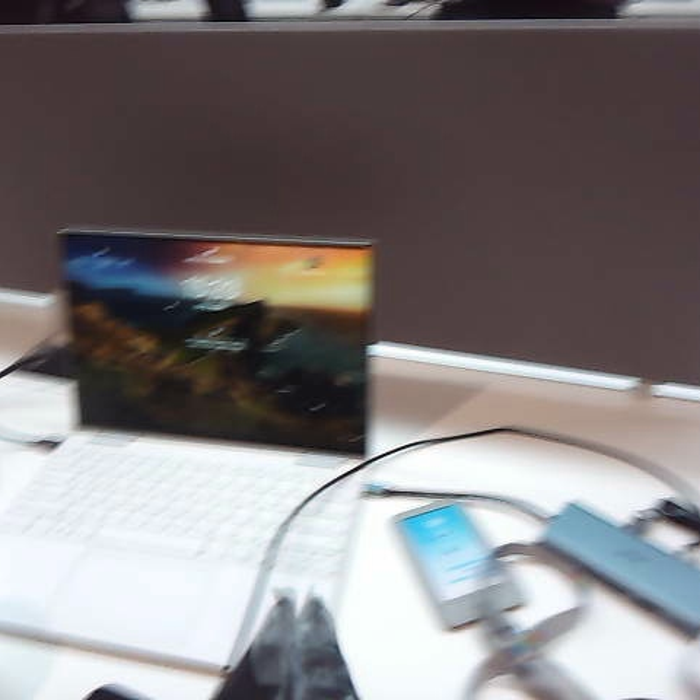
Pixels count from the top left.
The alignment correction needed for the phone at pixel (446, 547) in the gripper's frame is 73 mm right and 324 mm down.
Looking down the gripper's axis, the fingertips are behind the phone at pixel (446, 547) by 301 mm.
